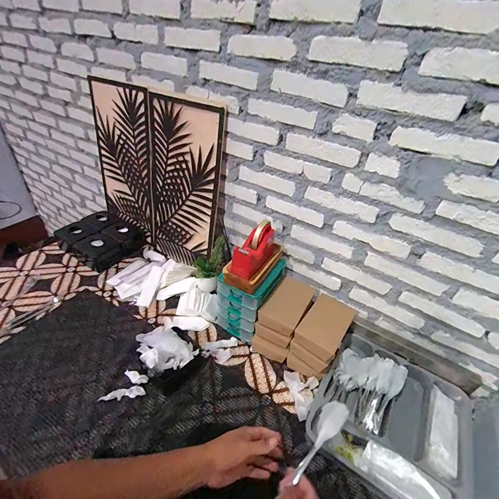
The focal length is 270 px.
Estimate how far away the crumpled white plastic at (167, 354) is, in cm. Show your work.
Endpoints: (140, 361), (190, 342)
True span ~ 14.3 cm
Span in the image = sqrt((190 - 140)**2 + (361 - 342)**2) = 53 px
Depth = focal length * true span / span in the image = 270 * 14.3 / 53 = 72.8 cm
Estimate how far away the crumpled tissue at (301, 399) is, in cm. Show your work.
Endpoints: (301, 374), (301, 421)
True span ~ 12.5 cm
Span in the image = 421 - 374 = 47 px
Depth = focal length * true span / span in the image = 270 * 12.5 / 47 = 71.8 cm
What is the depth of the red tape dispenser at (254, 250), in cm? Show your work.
Endpoints: (230, 272), (273, 229)
True span ~ 16.7 cm
Span in the image = sqrt((273 - 230)**2 + (272 - 229)**2) = 61 px
Depth = focal length * true span / span in the image = 270 * 16.7 / 61 = 73.9 cm
